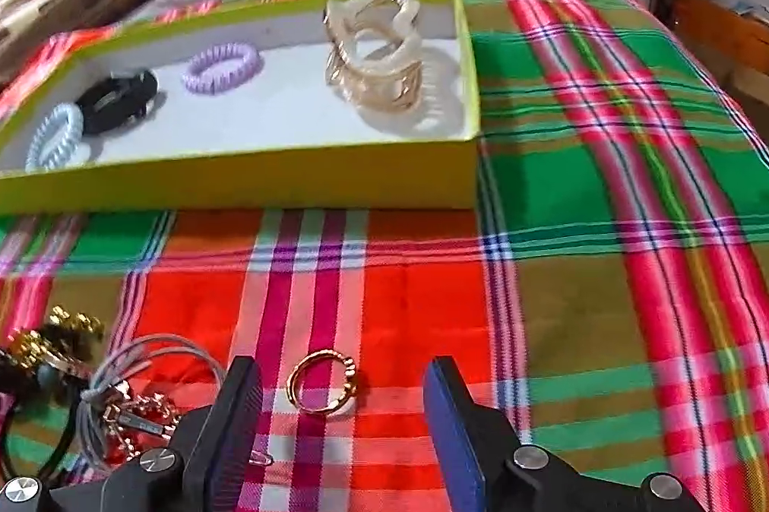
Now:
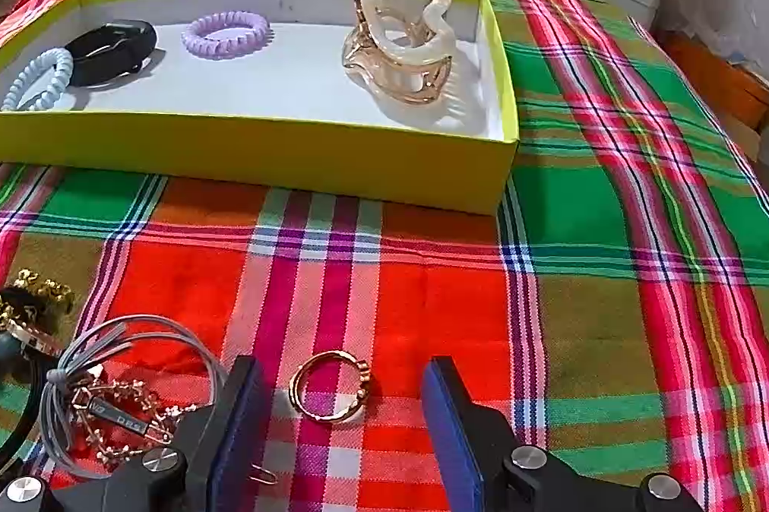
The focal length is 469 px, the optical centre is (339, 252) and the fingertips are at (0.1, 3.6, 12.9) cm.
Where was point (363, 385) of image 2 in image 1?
[350, 378]
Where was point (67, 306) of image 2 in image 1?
[98, 336]
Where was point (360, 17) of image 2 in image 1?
[332, 37]
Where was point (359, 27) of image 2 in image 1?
[335, 47]
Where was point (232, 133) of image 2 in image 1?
[227, 166]
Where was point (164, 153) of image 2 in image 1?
[170, 192]
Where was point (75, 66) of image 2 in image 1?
[85, 119]
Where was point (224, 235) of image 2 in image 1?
[227, 258]
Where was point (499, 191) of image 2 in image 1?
[474, 185]
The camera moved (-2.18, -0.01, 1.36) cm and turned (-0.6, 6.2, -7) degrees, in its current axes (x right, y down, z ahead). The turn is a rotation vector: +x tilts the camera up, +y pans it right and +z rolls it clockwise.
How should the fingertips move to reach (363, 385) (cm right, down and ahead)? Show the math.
In image 1: (350, 378)
Lens distortion: small
With the camera's turn undone = (350, 378) rotated by (0.6, -6.2, 7) degrees = (284, 371)
Shift in x = 284 - 363 = -79 px
Pixels from centre = 284 - 339 = -55 px
Depth = (focal length · move right - pixels from centre · move ahead) / shift = (469 · (-2.18) - (-55) · 1.36) / (-79) = (-1022.42 - (-74.8)) / (-79) = -947.62 / (-79) = 12.0 cm
Right of the camera = (x - centre x) · depth / focal length = (363 - 339) · 12.0 / 469 = 0.6 cm
Down from the camera = (y - centre y) · depth / focal length = (385 - 252) · 12.0 / 469 = 3.4 cm
From the fingertips = (right, down, depth) - fingertips = (0.6, 3.4, 12.0) - (0.1, 3.6, 12.9) = (0.5, -0.2, -0.9) cm
Between the fingers? yes
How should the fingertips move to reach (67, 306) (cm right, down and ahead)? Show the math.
In image 1: (98, 336)
Lens distortion: too large to triangulate
Estimated depth ≈ 13.7 cm
Right of the camera ≈ -9.1 cm
Down from the camera ≈ 1.8 cm
From the fingertips = (right, down, depth) - fingertips = (-9.1, 1.8, 13.7) - (0.1, 3.6, 12.9) = (-9.2, -1.8, 0.8) cm
Between the fingers? no
